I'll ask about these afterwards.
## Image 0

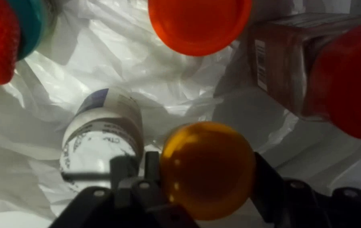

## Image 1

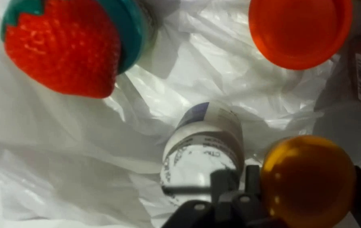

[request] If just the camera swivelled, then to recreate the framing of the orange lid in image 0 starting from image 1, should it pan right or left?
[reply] right
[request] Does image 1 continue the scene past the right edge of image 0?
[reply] no
